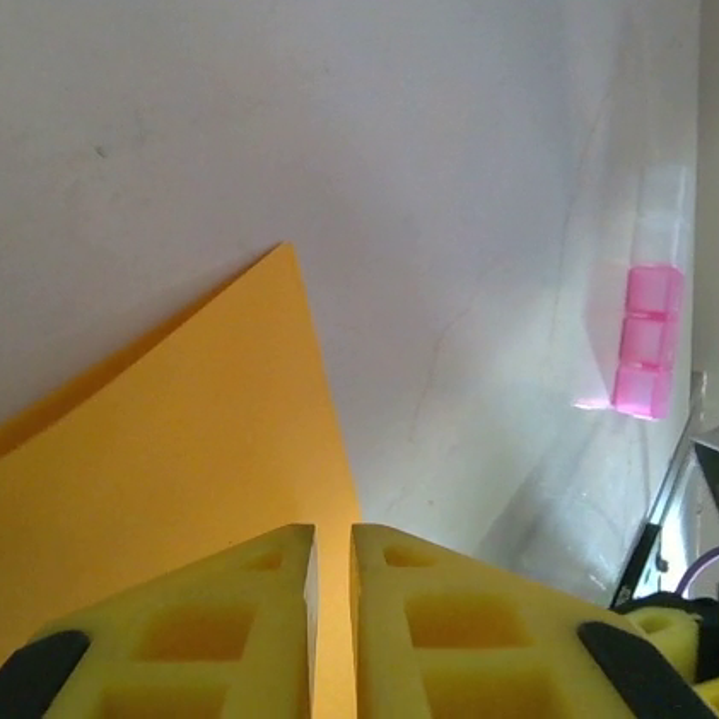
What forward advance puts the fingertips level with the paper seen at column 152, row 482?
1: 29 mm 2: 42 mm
1: 29 mm
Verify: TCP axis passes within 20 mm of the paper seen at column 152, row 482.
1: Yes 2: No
2: No
